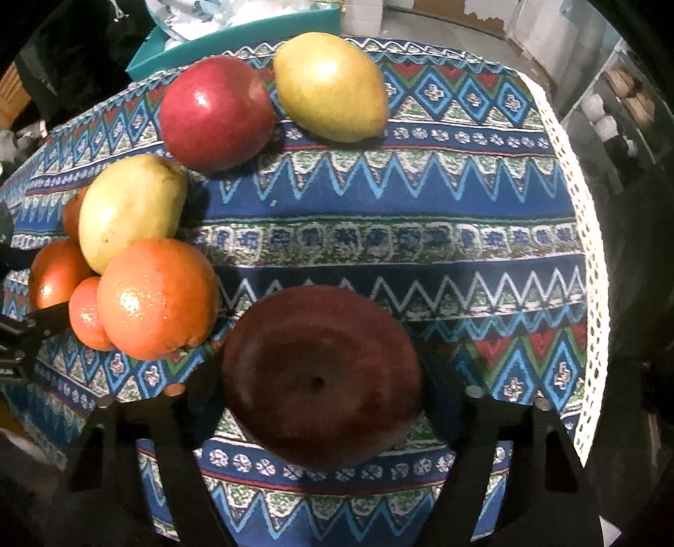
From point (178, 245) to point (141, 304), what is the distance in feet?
0.10

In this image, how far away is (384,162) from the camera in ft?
0.48

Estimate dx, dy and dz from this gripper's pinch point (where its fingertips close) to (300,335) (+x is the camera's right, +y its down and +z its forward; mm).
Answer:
(-9, -16, -49)

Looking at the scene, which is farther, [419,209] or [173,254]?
[419,209]

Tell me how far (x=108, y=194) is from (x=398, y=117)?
18.2 centimetres

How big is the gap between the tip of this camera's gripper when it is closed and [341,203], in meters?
0.08

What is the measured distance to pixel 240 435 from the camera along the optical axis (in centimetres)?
11.5

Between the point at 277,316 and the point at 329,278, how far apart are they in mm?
53

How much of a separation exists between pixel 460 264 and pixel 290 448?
0.384 ft

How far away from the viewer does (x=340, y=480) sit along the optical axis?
0.10m

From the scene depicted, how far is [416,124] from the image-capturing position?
14.8 centimetres

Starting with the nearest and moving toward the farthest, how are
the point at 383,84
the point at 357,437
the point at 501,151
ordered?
the point at 357,437, the point at 383,84, the point at 501,151

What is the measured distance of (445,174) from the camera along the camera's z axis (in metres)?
0.14

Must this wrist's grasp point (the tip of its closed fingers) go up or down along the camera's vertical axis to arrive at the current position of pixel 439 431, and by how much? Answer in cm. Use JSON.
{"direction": "down", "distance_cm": 1.8}

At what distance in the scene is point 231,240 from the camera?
5.68 inches

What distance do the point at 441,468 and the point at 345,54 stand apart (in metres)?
0.23

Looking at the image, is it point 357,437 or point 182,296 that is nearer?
point 357,437

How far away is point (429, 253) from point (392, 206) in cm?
3.3

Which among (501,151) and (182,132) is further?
(501,151)

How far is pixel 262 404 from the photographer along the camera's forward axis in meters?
0.08

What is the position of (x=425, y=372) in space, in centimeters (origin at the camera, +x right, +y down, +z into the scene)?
(3.7, 3.7, 8.6)

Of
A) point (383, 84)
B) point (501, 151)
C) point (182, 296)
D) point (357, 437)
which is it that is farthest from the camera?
point (501, 151)

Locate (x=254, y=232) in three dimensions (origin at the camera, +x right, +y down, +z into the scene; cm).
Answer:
(-4.1, -2.3, 14.4)

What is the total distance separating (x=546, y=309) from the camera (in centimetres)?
10.6

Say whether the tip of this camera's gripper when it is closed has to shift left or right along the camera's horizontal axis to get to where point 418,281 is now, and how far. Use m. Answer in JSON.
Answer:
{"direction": "right", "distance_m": 0.046}

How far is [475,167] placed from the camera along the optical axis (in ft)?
0.45

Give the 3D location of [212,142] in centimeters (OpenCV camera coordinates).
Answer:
(-5.6, -6.4, 10.9)
